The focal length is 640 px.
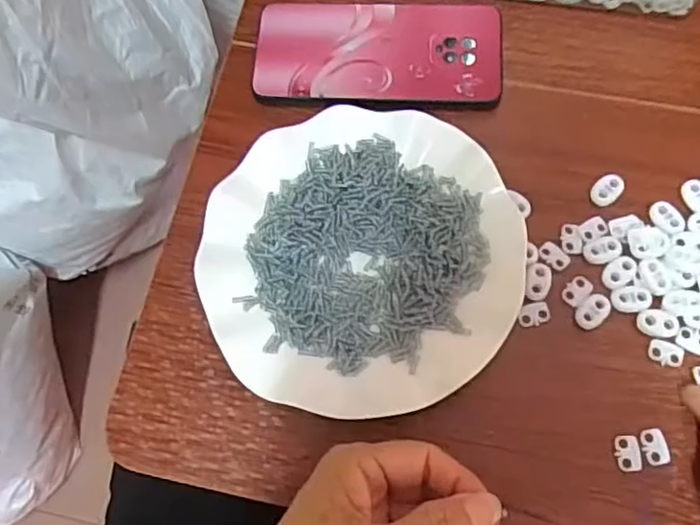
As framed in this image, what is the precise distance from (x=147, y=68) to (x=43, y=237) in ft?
0.795

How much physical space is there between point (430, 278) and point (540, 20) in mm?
208

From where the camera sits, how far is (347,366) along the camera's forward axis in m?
0.357

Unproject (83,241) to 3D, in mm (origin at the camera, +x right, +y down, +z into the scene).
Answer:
(-321, -25, 775)

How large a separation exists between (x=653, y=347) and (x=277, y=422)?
0.719 ft

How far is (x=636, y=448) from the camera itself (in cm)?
34.4

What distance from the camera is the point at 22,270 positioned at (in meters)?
0.761

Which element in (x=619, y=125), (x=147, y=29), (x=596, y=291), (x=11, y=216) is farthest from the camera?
(x=11, y=216)

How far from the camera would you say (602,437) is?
347 millimetres

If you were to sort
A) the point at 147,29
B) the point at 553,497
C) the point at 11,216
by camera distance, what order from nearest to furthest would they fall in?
the point at 553,497
the point at 147,29
the point at 11,216

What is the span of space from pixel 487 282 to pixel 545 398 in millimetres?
72

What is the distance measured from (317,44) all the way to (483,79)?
11.4 cm

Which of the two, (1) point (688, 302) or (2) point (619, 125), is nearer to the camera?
(1) point (688, 302)

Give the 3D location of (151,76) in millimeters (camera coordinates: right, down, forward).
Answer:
(-208, -196, 675)

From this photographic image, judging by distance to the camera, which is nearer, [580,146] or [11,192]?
[580,146]

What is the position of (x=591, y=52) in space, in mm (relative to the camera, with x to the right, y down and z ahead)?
(165, -144, 434)

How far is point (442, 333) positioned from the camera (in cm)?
36.1

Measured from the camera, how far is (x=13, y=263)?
2.500ft

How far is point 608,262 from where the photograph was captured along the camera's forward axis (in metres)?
0.377

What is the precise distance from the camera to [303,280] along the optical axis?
380mm

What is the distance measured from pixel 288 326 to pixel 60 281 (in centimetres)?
59.0

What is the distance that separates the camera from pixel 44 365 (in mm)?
787

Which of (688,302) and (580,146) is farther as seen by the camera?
(580,146)
